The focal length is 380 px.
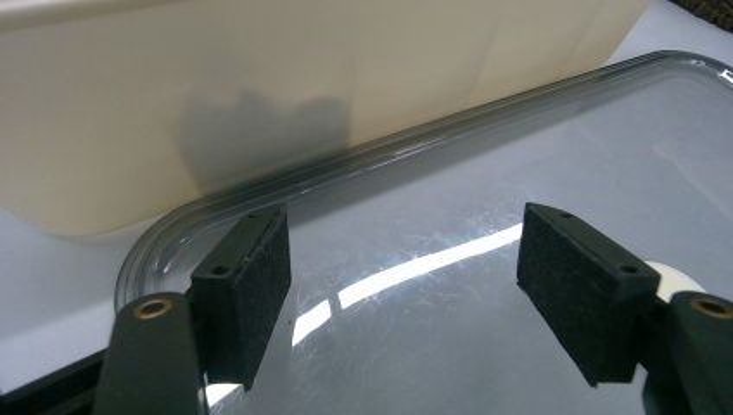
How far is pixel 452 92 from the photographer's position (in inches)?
5.98

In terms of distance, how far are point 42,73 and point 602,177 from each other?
18.4 centimetres

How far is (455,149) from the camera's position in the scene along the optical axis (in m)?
0.160

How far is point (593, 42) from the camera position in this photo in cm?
17.5

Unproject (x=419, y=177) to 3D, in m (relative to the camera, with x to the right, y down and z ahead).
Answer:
(0.021, -0.012, 0.150)

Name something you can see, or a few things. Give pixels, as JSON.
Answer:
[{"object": "clear tray", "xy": [555, 121]}]

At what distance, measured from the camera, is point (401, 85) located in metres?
0.134

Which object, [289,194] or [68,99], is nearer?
[68,99]

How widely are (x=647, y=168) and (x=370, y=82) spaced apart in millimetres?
127

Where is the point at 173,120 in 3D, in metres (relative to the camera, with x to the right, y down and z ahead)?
(-0.052, -0.024, 0.101)

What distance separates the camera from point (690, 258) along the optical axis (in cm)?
13.6

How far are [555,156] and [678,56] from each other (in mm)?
122

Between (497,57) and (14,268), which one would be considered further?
(497,57)

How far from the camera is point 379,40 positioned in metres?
0.113

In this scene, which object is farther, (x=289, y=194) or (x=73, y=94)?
(x=289, y=194)

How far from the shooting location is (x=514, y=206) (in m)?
0.144

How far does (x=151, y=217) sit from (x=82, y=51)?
0.205 ft

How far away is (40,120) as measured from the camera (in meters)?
0.085
